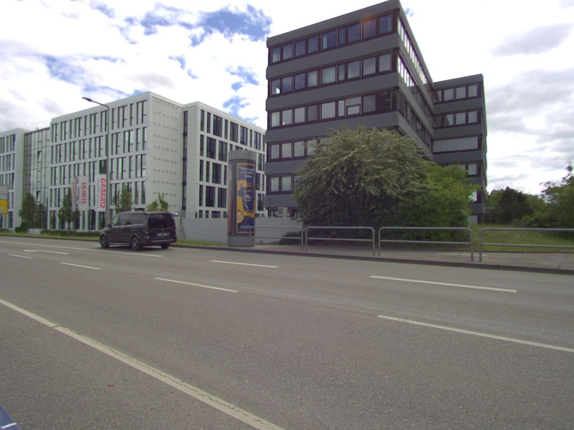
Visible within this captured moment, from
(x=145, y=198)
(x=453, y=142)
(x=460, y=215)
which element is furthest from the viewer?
(x=453, y=142)

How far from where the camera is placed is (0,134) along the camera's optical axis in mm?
67713

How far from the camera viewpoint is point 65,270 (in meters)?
10.7

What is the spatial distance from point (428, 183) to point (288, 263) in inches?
352

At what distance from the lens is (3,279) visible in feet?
29.7

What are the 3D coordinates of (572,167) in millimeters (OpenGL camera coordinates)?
(13391, 2190, -17784)

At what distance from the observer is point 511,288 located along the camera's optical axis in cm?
740

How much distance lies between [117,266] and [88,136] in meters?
49.9

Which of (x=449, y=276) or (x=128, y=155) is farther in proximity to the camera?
(x=128, y=155)

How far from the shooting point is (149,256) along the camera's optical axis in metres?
14.3

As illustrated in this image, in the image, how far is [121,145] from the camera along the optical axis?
49.0 metres

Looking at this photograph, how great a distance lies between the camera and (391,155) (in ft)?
60.6

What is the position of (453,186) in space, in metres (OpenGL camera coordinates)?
(7.13, 1.21, -15.91)

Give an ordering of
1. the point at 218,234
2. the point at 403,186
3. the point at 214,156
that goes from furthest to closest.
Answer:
the point at 214,156 → the point at 218,234 → the point at 403,186

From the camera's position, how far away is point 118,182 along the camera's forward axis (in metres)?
49.1

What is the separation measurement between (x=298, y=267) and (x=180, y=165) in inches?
1745

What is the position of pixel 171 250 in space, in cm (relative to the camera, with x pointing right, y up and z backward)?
(-565, -171, -1741)

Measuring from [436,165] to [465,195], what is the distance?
389 centimetres

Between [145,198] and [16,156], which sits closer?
[145,198]

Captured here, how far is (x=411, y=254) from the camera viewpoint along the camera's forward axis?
13202 mm

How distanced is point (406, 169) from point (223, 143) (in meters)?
42.3

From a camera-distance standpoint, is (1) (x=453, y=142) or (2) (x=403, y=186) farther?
(1) (x=453, y=142)

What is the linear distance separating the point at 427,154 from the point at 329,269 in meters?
10.4
